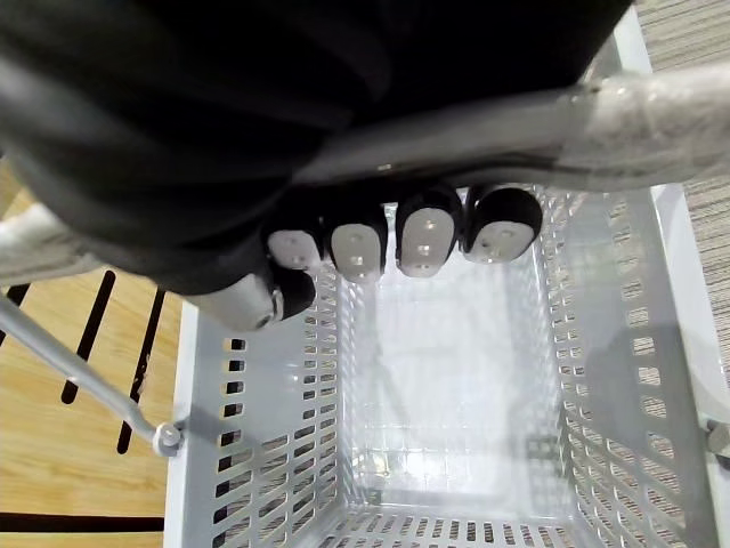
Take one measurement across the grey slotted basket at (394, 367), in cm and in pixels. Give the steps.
Real span ≈ 25.2 cm
Opposite edges: (179, 367), (716, 367)
Apparent span = 716 - 179 = 537 px
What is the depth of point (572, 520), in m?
0.28
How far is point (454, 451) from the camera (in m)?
0.33
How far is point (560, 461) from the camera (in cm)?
29.8
